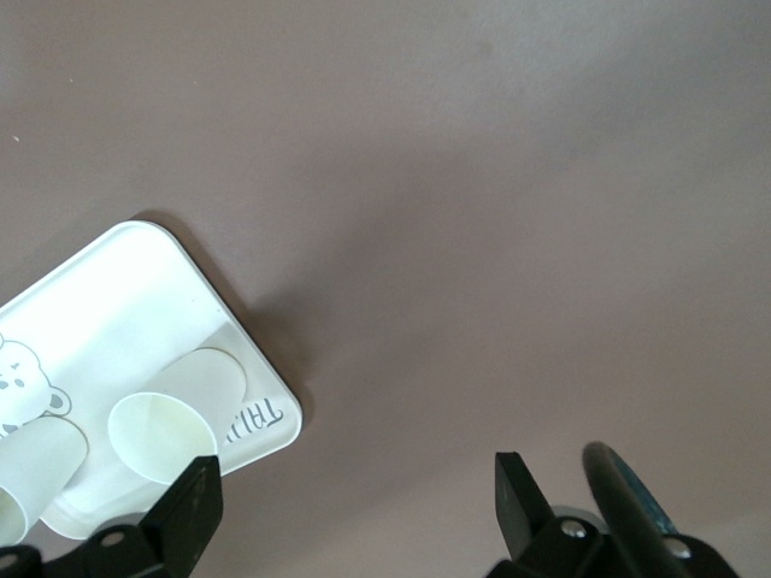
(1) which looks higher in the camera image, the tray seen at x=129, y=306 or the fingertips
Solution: the tray seen at x=129, y=306
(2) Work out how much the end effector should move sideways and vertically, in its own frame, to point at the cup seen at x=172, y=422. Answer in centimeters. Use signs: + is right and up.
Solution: (-15, -6)
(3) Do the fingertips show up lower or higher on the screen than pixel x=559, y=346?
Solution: lower
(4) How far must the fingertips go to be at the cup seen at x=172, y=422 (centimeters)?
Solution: 24
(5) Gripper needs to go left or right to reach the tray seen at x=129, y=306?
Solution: left
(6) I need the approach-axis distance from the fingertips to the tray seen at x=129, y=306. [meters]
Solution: 0.21
